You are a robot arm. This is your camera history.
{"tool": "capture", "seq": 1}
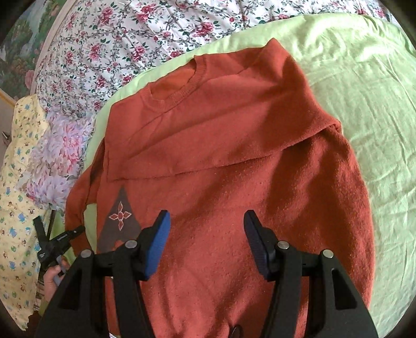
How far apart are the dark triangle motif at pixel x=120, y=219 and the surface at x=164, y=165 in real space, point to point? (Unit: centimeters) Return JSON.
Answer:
{"answer_cm": 14.4}
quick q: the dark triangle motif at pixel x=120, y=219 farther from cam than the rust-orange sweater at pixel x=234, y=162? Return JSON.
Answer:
{"answer": true}
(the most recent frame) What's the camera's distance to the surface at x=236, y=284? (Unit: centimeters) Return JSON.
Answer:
{"answer_cm": 15.0}
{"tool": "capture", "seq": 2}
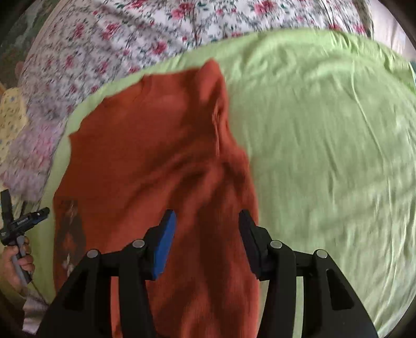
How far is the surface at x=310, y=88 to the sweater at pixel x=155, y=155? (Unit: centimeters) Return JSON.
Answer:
{"answer_cm": 26.5}
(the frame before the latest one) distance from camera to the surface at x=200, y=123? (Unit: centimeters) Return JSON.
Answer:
{"answer_cm": 24.4}
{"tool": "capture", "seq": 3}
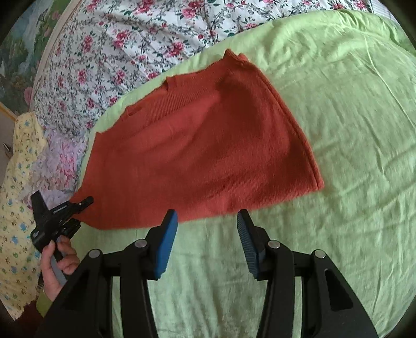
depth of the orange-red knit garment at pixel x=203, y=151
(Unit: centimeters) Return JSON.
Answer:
{"answer_cm": 22.0}
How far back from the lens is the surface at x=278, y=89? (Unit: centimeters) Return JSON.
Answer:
{"answer_cm": 20.1}
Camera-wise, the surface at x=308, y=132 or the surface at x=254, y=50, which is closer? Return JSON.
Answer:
{"answer": "surface at x=308, y=132"}
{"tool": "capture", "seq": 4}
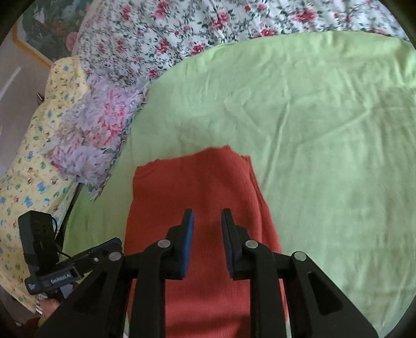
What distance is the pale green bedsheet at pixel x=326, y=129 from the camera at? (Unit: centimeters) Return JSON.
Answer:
{"answer_cm": 16.1}
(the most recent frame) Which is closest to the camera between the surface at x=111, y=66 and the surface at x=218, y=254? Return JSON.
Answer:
{"answer": "surface at x=218, y=254"}
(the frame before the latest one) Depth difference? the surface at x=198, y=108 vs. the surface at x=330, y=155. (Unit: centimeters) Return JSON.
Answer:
{"answer_cm": 12.4}
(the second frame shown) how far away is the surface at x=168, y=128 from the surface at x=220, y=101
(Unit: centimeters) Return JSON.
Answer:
{"answer_cm": 9.0}
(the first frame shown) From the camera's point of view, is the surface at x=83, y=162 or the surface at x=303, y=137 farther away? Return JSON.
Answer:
{"answer": "surface at x=83, y=162"}
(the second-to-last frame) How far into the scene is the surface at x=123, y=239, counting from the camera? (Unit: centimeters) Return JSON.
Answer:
{"answer_cm": 24.8}
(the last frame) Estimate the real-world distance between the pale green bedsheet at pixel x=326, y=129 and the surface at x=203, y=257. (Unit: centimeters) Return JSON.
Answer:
{"answer_cm": 20.8}
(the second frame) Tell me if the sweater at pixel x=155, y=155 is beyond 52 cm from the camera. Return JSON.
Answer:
{"answer": false}
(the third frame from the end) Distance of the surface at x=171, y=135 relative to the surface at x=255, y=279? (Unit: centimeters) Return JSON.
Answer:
{"answer_cm": 21.7}
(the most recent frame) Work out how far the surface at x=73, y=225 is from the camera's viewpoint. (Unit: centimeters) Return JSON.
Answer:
{"answer_cm": 40.3}
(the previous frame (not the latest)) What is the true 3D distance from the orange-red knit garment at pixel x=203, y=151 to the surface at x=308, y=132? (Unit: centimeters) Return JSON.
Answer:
{"answer_cm": 13.9}
